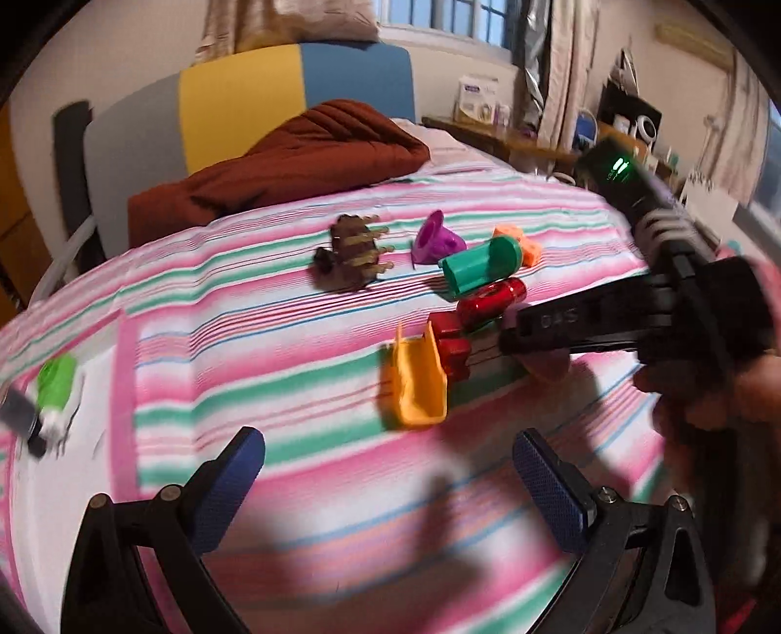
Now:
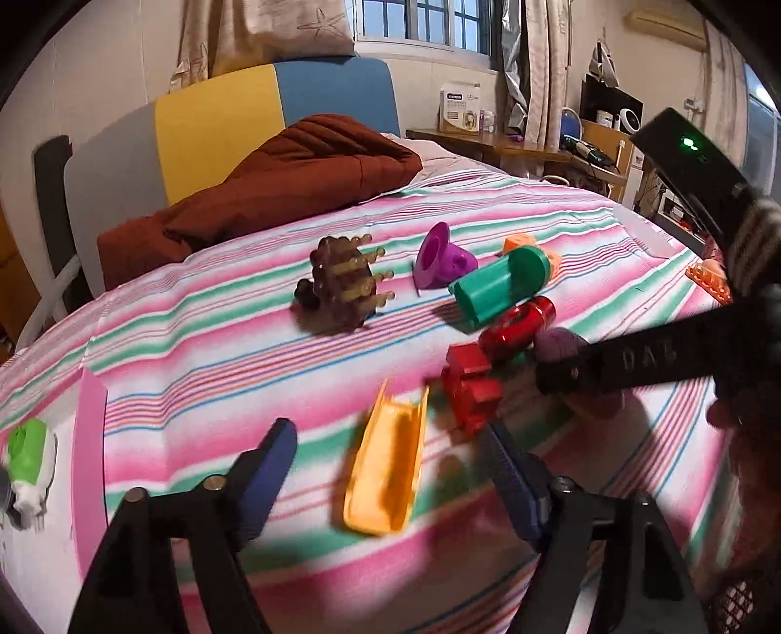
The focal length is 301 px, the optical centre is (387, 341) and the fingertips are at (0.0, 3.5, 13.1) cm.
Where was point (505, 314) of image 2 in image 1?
[481, 289]
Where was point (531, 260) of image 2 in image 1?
[507, 248]
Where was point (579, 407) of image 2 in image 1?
[533, 369]
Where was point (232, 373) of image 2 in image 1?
[256, 317]
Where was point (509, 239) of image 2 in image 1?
[498, 228]
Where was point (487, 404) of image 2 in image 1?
[458, 356]
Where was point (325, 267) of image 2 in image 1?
[341, 238]
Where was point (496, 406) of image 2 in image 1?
[465, 359]
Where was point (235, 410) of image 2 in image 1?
[258, 344]
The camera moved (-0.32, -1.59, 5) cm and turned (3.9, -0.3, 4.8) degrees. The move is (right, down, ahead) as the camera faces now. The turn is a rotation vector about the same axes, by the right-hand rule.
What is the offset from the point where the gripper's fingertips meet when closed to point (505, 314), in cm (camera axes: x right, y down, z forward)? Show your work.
Same point in image 1: (481, 289)
Lens distortion: too large to triangulate
Depth ≈ 18.8 cm
Right of the camera ≈ 7.8 cm
Down from the camera ≈ -1.8 cm
Offset = (right, down, depth) - fingertips = (7.8, -1.8, 18.8) - (0.0, 3.5, 13.1) = (7.8, -5.3, 5.7) cm
Between the fingers? no
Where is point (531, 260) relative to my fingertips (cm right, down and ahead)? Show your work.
Same point in image 1: (507, 248)
Lens distortion: too large to triangulate
Depth ≈ 17.9 cm
Right of the camera ≈ 9.6 cm
Down from the camera ≈ -5.4 cm
Offset = (right, down, depth) - fingertips = (9.6, -5.4, 17.9) - (0.0, 3.5, 13.1) = (9.6, -8.9, 4.8) cm
Between the fingers? no
